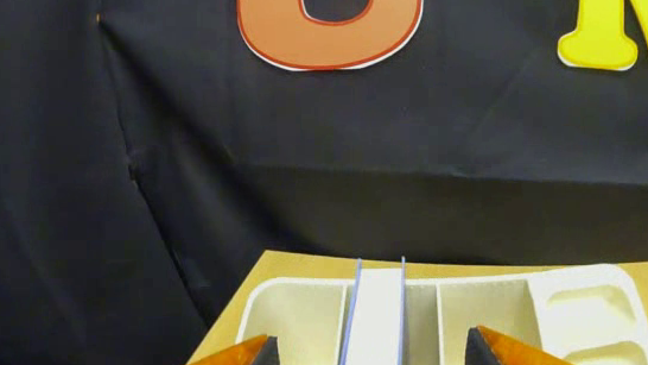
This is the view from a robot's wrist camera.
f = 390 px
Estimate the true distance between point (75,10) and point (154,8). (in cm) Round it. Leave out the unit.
16
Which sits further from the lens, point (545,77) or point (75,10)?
point (75,10)
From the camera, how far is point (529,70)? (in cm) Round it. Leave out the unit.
39
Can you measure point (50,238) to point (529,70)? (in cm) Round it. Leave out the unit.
78
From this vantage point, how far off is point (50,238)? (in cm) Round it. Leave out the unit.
52
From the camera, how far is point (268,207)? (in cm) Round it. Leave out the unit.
60
